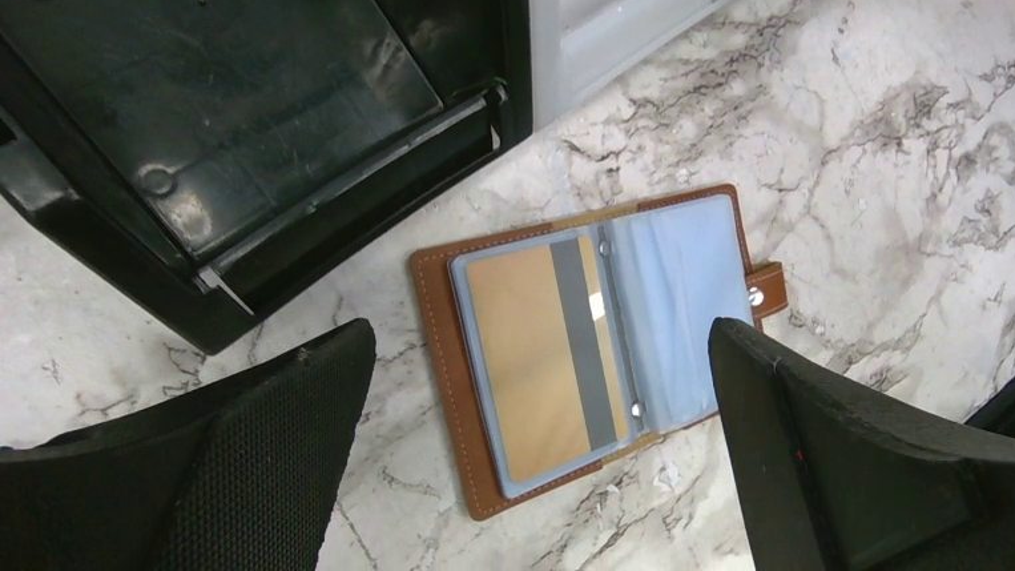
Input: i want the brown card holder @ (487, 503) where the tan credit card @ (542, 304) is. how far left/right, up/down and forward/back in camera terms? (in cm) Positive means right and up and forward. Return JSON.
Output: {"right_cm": 2.0, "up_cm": 7.5, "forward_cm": 0.9}
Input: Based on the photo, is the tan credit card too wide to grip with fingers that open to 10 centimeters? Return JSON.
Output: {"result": false}
